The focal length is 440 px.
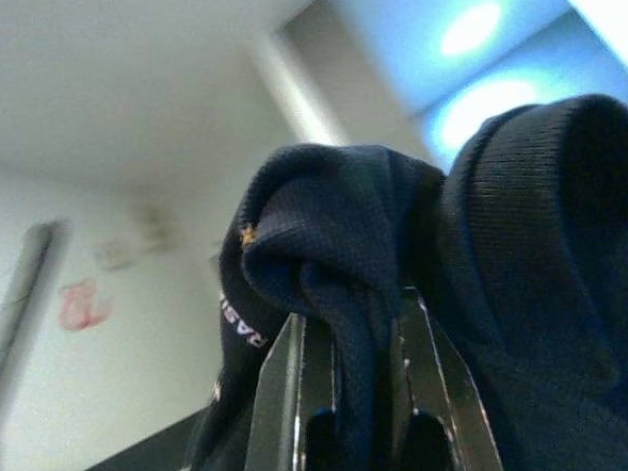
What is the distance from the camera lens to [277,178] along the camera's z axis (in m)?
0.086

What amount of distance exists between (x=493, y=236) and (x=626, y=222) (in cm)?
3.2

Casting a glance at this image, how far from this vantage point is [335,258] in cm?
7.5

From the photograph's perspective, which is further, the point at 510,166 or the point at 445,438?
the point at 510,166

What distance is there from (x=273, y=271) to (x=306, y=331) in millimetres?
13

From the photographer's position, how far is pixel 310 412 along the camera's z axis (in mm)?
65

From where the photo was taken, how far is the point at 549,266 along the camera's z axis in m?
0.083

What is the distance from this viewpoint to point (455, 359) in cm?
7.2

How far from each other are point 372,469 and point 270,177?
0.054 m

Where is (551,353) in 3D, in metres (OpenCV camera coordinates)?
(0.047, 0.023, 0.086)

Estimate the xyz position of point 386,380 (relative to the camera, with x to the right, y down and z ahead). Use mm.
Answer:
(12, 24, 73)

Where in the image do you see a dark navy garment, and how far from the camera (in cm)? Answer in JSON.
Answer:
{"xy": [533, 249], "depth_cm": 8.3}

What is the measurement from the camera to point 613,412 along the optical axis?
0.081 meters

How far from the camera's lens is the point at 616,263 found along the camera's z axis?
3.62 inches

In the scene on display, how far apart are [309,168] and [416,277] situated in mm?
33

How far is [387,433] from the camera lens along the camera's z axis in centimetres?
7.1
